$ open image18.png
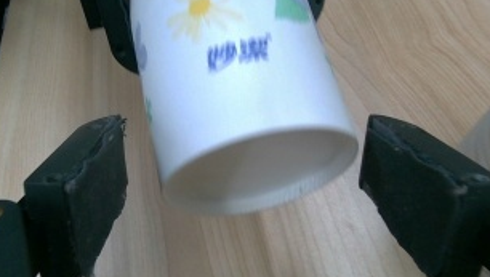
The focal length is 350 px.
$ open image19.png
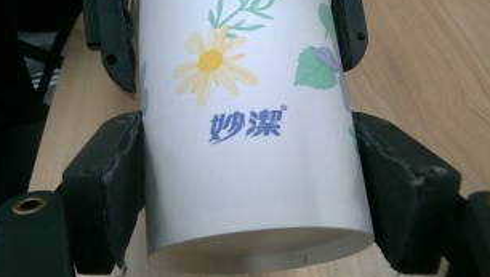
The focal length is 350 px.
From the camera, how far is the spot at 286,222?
0.062 metres
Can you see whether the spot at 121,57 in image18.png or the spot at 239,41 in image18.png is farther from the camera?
the spot at 121,57 in image18.png
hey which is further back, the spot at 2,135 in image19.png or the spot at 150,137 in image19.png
the spot at 2,135 in image19.png
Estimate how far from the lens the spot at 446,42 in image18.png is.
0.229 metres
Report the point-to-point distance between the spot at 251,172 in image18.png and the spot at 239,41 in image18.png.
0.036 metres
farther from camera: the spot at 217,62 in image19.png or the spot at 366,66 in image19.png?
the spot at 366,66 in image19.png
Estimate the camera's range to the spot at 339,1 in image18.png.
0.257 metres
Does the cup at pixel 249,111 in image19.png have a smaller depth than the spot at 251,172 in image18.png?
yes
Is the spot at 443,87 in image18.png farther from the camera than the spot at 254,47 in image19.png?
yes
